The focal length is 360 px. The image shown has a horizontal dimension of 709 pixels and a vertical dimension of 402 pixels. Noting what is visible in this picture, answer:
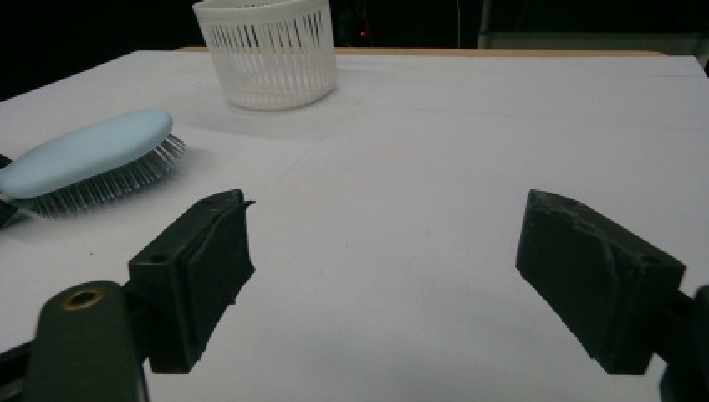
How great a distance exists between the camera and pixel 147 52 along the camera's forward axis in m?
0.633

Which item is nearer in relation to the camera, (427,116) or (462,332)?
(462,332)

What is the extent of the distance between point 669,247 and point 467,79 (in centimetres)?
24.5

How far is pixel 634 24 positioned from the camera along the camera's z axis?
4.418ft

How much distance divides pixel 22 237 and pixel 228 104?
0.215 m

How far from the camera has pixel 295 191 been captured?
24.4cm

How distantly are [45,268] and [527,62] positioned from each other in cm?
44.4

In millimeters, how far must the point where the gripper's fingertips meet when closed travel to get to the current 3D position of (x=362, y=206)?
112

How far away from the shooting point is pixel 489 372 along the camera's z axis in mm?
137

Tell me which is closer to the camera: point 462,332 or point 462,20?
point 462,332

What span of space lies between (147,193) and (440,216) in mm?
209

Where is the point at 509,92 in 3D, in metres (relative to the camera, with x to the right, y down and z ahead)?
(0.141, -0.098, 0.329)

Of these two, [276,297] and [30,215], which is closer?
[276,297]

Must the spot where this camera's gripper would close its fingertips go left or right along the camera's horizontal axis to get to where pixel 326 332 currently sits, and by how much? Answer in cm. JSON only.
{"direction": "left", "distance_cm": 2.1}

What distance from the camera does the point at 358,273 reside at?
182 millimetres

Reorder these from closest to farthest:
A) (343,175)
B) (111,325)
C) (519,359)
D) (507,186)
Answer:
(111,325), (519,359), (507,186), (343,175)

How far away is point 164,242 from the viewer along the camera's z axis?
7.0 centimetres

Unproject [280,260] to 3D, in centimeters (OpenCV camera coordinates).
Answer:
(-4.0, 3.2, 19.5)

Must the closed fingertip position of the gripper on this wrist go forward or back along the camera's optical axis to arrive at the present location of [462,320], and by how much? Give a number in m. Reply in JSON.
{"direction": "forward", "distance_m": 0.043}

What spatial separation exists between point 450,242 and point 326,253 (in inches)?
2.59

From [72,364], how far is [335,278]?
13.8 centimetres

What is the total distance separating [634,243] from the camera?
0.070 meters

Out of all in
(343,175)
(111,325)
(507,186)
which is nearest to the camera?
(111,325)

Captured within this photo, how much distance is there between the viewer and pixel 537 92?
324 millimetres

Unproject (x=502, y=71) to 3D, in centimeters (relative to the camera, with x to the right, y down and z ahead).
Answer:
(15.4, -13.4, 37.5)

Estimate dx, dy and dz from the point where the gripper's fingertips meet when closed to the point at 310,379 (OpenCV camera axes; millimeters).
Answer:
(-26, 64, 30)

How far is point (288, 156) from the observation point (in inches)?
11.19
